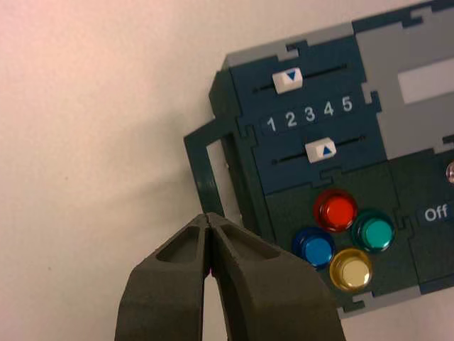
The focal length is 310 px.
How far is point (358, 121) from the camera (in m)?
0.234
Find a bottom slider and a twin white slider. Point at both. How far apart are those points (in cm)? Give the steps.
Bottom slider: pixel (322, 151), depth ≈ 21.9 cm
Twin white slider: pixel (290, 78), depth ≈ 21.7 cm
Gap across the image ≈ 5.7 cm
Depth gap = 21.9 - 21.7 = 0.2 cm
Total distance = sqrt(gap across the image^2 + depth gap^2) = sqrt(5.7^2 + 0.2^2) = 5.7 cm
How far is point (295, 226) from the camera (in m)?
0.234
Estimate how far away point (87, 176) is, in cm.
32.1
